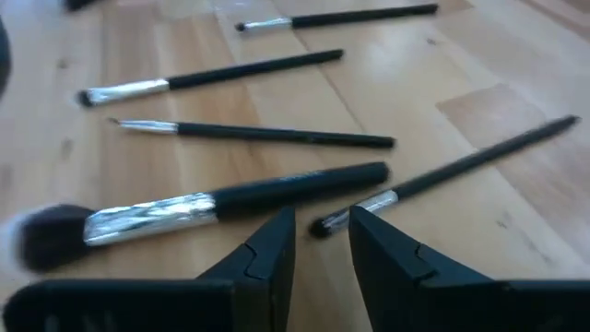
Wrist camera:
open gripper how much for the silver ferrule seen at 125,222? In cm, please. 1.2 cm.
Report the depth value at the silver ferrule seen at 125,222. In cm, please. 11.2 cm.
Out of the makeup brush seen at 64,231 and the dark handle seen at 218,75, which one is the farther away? The dark handle.
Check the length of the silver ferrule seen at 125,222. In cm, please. 4.9 cm.
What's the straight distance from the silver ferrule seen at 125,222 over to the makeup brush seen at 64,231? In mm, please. 21 mm.
